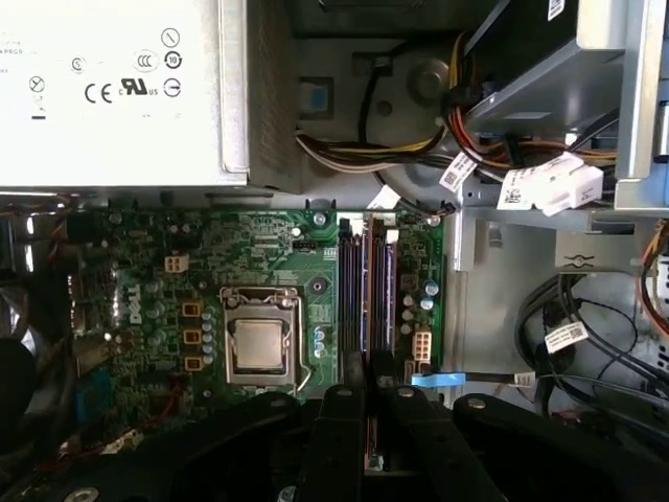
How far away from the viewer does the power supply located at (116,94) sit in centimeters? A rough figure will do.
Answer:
12
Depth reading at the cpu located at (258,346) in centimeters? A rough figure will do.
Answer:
27
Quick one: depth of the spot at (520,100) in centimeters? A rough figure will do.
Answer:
17
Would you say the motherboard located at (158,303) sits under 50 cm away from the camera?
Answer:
yes
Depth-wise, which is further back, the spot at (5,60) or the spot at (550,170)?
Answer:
spot at (550,170)
